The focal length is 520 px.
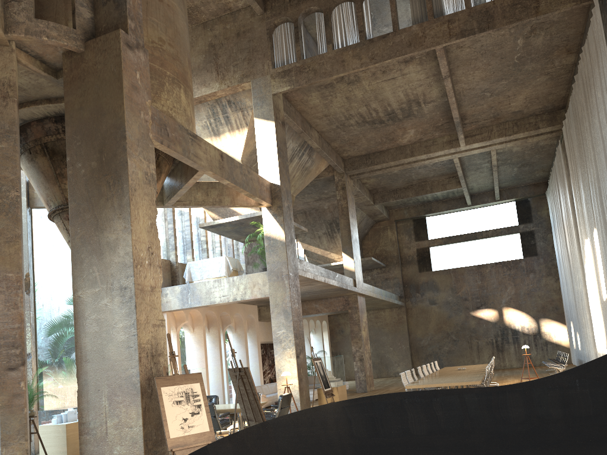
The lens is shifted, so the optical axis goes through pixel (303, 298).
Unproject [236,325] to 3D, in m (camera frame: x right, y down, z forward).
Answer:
(-2.59, 1.07, 20.20)

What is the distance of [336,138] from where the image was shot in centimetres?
1900

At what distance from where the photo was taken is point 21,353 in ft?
22.6

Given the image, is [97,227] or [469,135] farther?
[469,135]

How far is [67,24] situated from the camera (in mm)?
9186

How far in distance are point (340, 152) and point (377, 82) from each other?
17.0 ft

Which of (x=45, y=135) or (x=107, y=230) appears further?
(x=45, y=135)

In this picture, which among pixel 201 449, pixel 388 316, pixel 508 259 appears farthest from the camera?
pixel 508 259

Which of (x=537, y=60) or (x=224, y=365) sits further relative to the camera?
(x=224, y=365)

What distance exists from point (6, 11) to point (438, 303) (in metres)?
24.7

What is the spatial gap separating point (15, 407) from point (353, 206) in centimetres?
1685

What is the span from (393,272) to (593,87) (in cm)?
1733

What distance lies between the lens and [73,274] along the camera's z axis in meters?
7.40

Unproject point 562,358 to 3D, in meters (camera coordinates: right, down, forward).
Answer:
(10.04, 2.33, 20.17)

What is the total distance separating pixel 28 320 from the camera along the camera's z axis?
11.8 metres

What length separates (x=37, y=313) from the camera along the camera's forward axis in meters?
44.7

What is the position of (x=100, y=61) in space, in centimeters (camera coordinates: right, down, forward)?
(-292, -341, 749)

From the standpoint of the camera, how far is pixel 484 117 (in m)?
18.3

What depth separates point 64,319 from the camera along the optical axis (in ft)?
168

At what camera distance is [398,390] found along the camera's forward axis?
19.9 m

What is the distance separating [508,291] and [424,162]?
1020 centimetres

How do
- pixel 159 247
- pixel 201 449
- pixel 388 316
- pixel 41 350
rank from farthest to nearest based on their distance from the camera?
1. pixel 41 350
2. pixel 388 316
3. pixel 159 247
4. pixel 201 449

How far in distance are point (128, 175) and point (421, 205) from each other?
939 inches
